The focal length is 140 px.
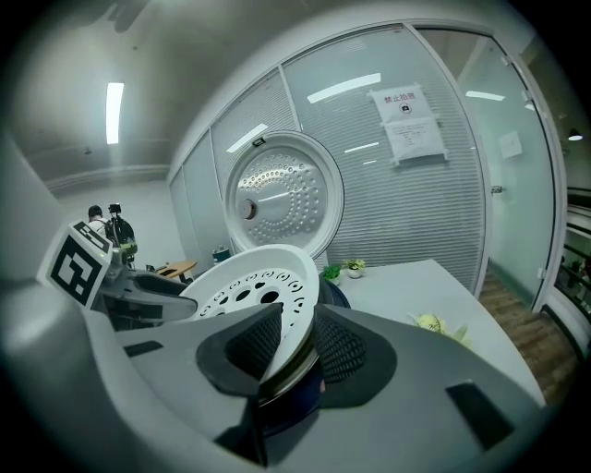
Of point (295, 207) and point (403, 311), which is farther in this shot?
point (403, 311)

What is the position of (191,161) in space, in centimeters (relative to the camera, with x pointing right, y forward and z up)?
(-154.8, 169.4, 113.7)

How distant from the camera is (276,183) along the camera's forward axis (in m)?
0.26

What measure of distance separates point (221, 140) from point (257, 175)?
5.113 feet

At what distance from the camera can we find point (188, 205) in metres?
2.00

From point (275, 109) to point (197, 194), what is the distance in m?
1.60

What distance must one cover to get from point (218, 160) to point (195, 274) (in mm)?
2506

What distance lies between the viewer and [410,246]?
70.1cm

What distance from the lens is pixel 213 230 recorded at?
67.60 inches

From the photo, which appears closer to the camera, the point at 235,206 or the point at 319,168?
the point at 319,168

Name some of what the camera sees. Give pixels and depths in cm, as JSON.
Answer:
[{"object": "tray", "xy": [249, 286], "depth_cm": 18.7}]

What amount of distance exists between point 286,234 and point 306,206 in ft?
0.22

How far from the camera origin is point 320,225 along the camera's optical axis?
0.24 meters

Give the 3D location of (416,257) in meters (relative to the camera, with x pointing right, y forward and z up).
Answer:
(0.761, 0.695, -0.134)

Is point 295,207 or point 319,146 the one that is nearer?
point 319,146

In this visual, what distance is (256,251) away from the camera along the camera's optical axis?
7.81 inches

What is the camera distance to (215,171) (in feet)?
4.67

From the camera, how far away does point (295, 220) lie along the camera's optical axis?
25.7 cm
